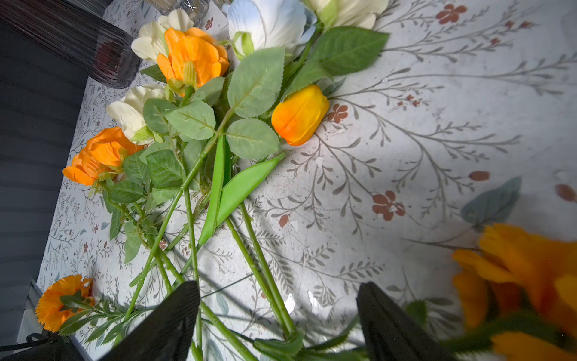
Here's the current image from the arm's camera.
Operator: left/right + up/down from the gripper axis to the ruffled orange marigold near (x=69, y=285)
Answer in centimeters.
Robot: 32.3 centimeters to the left, 18.9 centimeters down
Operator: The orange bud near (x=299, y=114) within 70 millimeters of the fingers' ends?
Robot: no
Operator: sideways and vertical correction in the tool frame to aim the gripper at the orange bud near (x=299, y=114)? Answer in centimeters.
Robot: 1.3 centimeters to the right, 5.9 centimeters up
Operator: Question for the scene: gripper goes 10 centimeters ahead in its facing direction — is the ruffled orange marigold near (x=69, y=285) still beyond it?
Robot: yes
